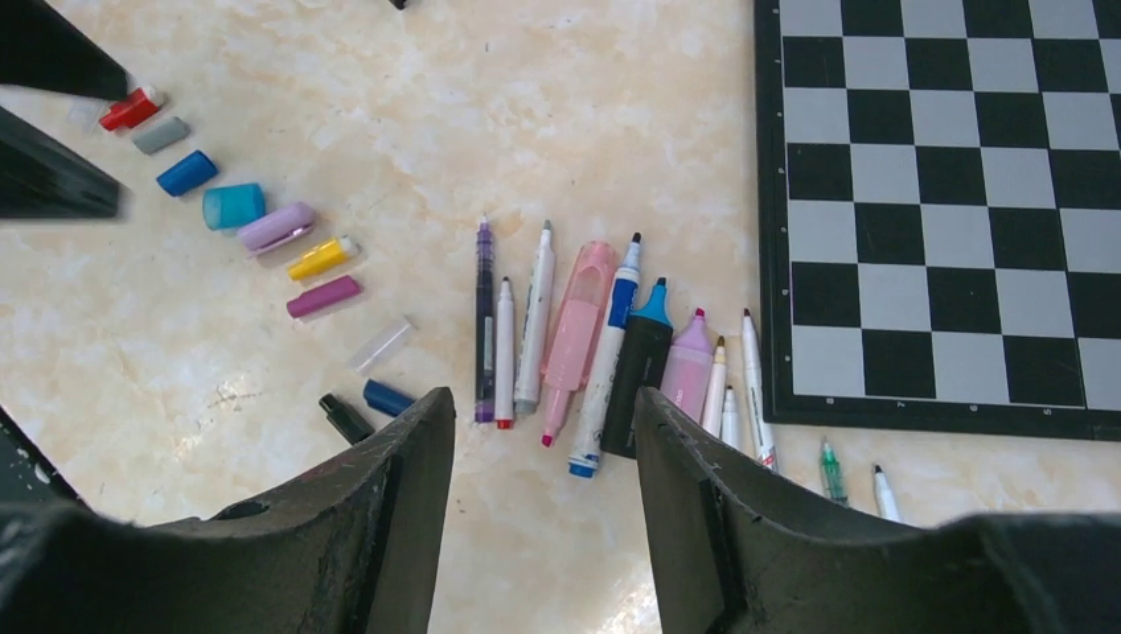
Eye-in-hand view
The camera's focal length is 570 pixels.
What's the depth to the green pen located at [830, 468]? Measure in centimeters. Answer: approx. 29.6 cm
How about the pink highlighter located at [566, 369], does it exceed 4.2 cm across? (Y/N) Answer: N
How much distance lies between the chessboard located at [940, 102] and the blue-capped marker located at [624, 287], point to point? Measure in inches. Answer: approx. 8.3 in
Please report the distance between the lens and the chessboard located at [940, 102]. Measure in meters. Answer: approx. 0.324 m
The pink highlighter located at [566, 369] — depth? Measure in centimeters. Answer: approx. 30.9 cm
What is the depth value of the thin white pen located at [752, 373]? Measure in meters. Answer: approx. 0.308 m
